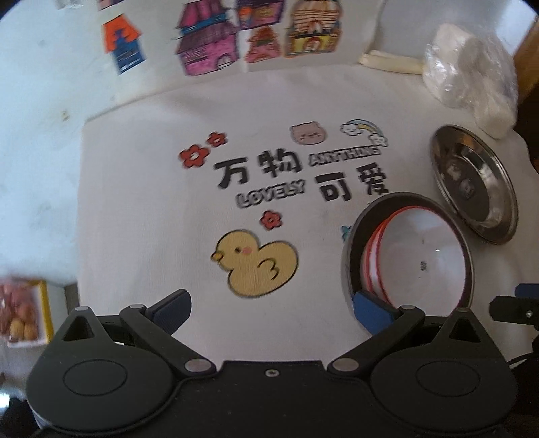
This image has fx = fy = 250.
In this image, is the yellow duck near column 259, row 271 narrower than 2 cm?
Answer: No.
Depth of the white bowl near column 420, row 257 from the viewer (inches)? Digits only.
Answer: 7.1
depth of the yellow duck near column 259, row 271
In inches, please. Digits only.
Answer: 8.3
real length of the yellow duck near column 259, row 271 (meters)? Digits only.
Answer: 0.071
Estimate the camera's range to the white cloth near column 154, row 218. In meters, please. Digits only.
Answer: 0.223
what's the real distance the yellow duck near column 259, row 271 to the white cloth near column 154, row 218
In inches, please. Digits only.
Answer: 4.4
